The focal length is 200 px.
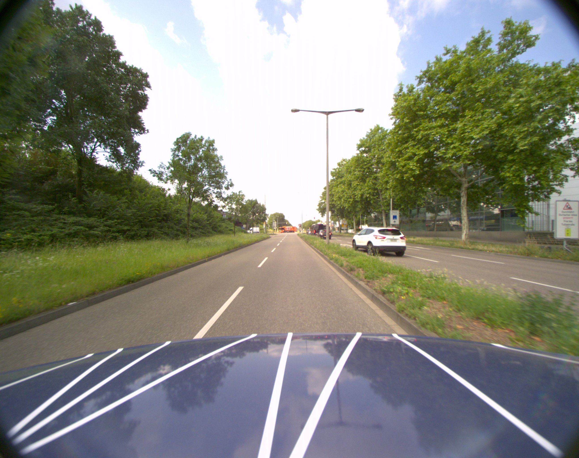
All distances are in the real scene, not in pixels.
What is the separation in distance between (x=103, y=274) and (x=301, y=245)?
15877mm

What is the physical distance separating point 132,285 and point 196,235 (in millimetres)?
15366

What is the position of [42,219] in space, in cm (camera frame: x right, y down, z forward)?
(-1362, -65, 1117)

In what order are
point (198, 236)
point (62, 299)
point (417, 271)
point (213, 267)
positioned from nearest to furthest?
1. point (62, 299)
2. point (417, 271)
3. point (213, 267)
4. point (198, 236)

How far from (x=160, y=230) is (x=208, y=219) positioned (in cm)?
1090

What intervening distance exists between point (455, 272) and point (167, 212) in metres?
22.2

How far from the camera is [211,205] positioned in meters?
17.6

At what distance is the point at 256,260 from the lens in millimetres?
11273

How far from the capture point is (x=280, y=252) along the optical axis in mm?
14766

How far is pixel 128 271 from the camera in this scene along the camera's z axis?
6.65 metres

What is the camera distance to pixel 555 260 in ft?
32.6

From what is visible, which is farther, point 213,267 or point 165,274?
point 213,267

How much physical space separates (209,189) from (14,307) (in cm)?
1419

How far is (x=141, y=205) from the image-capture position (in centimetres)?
1585

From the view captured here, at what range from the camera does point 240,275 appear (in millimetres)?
7623

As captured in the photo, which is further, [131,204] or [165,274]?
[131,204]

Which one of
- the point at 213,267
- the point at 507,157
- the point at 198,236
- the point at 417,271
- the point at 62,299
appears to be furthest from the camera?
the point at 198,236

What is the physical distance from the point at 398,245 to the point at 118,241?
1562 centimetres

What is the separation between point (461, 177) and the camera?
16.8m

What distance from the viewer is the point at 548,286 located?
5992 mm

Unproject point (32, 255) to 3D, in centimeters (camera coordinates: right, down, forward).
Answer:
(-1100, 102, 867)

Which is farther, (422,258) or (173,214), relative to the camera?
(173,214)

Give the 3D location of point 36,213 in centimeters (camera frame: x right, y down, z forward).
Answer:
(-1277, -90, 1023)
